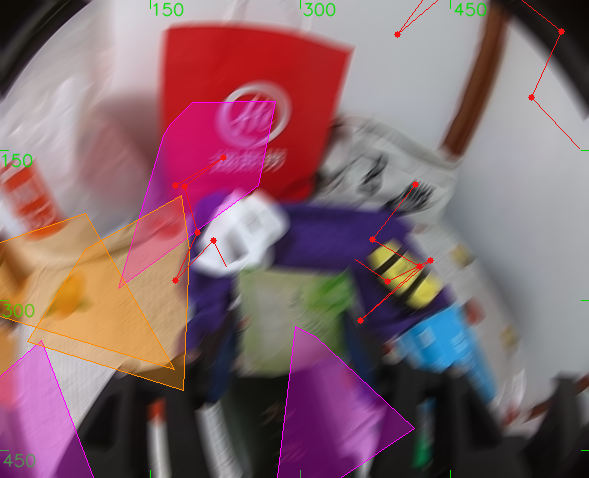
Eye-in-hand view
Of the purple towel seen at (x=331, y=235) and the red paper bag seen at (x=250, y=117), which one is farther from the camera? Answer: the purple towel
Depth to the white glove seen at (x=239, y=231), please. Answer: 21.6 centimeters
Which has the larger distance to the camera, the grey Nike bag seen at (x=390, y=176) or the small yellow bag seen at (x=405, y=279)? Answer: the grey Nike bag
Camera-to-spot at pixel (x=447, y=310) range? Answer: 22.8 centimeters
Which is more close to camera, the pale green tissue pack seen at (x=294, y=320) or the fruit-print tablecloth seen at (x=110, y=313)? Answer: the pale green tissue pack
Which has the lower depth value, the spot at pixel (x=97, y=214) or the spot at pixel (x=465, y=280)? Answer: the spot at pixel (x=97, y=214)
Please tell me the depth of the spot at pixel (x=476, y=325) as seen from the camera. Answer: 29.6 centimeters
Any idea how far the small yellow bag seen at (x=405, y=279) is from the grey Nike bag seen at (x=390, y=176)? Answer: 17.9 centimeters
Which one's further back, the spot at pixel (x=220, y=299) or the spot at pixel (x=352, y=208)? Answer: the spot at pixel (x=352, y=208)
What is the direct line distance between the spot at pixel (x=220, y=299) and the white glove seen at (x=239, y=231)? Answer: 6.9 centimeters
